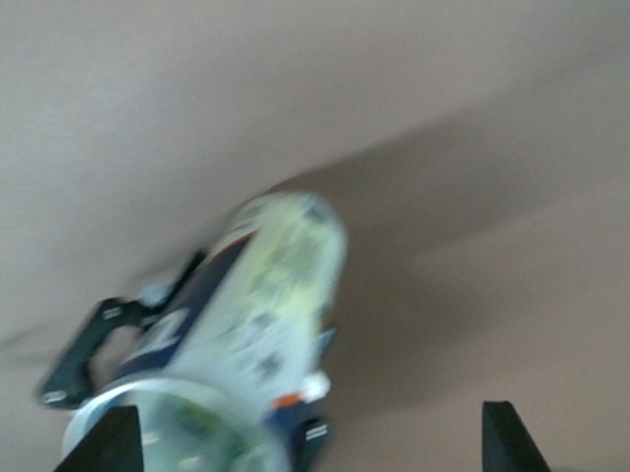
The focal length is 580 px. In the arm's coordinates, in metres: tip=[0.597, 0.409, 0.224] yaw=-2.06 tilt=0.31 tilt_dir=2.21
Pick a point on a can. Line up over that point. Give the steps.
Can: at (230, 353)
Where the gripper would land: (377, 165)
Offset right in the picture ~ -0.038 m
Offset up in the picture ~ -0.011 m
Picture right, in the arm's axes = (cos(yaw), sin(yaw)) = (cos(-2.06), sin(-2.06)) = (-0.470, -0.883)
Picture up, in the arm's axes = (-sin(yaw), cos(yaw)) = (0.883, -0.470)
Move = offset right * picture right + offset up * picture up = -0.038 * (-0.470, -0.883) + (-0.011) * (0.883, -0.470) = (0.008, 0.039) m
Goal = tip + move = (0.597, 0.409) + (0.008, 0.039) = (0.605, 0.448) m
Distance to move = sqrt(0.008**2 + 0.039**2) = 0.040 m
Lined up to begin with (within 0.02 m)? 0.040 >= 0.02, so no
